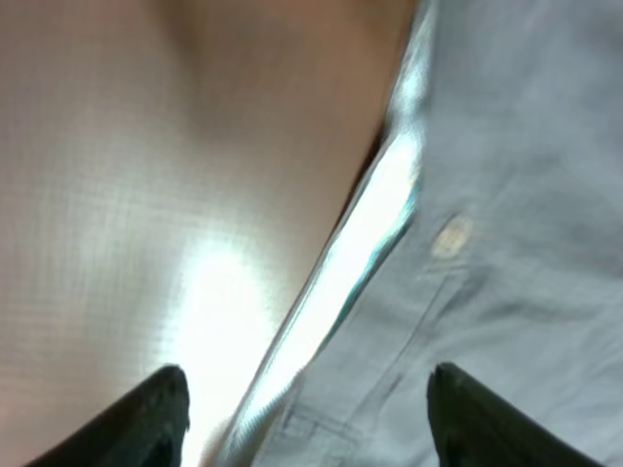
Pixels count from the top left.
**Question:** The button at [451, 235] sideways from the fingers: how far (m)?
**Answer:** Probably 0.07 m to the right.

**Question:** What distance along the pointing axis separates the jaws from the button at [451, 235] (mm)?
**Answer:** 116 mm from the fingertips.

